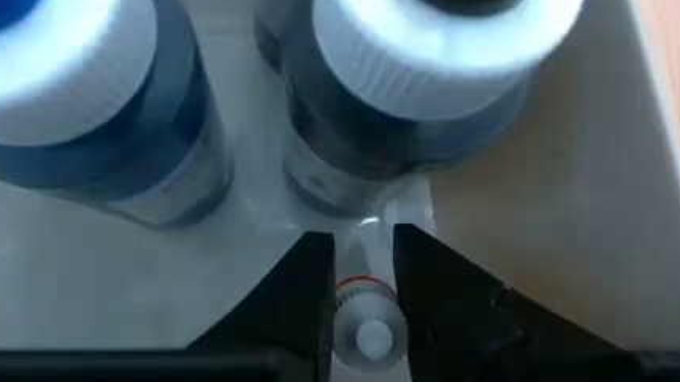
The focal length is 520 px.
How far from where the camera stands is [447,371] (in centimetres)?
7.6

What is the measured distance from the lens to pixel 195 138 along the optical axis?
85 millimetres

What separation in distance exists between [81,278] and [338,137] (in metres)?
0.095

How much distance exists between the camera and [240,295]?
135 millimetres

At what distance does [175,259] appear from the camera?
13.4cm

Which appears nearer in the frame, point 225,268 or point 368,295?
point 368,295

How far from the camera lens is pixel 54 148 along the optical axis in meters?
0.060

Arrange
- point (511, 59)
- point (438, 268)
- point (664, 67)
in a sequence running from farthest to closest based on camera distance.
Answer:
1. point (664, 67)
2. point (438, 268)
3. point (511, 59)

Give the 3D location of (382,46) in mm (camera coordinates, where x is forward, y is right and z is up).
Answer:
(49, 4, 14)

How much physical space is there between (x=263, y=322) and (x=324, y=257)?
24 millimetres

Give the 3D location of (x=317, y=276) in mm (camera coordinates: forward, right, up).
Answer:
(81, -4, -13)

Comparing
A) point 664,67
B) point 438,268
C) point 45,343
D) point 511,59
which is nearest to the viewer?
point 511,59

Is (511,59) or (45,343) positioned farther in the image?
(45,343)

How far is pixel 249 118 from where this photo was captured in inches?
5.45

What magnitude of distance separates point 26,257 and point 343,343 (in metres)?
0.089

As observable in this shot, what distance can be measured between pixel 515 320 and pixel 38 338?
0.116 meters

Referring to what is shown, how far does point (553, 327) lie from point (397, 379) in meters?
0.077

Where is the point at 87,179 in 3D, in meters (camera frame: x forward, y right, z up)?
(0.067, -0.034, 0.001)

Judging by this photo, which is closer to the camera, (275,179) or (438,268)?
(438,268)

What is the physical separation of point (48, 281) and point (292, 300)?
0.292 feet

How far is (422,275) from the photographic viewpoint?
0.085 metres

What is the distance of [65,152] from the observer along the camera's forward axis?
61 mm

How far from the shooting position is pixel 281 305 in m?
0.071
